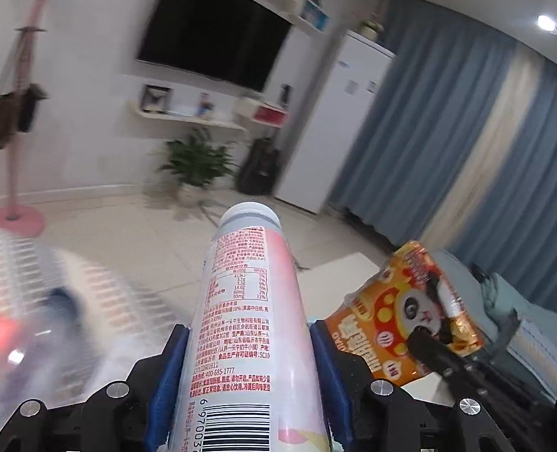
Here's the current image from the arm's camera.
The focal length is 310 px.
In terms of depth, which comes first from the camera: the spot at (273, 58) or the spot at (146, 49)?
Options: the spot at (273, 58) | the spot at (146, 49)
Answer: the spot at (146, 49)
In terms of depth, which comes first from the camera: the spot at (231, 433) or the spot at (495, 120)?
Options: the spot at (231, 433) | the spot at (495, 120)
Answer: the spot at (231, 433)
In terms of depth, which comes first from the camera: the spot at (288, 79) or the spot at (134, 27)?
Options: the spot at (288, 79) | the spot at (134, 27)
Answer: the spot at (134, 27)
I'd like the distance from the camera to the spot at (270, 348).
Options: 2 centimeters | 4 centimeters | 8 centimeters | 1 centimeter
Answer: 8 centimeters
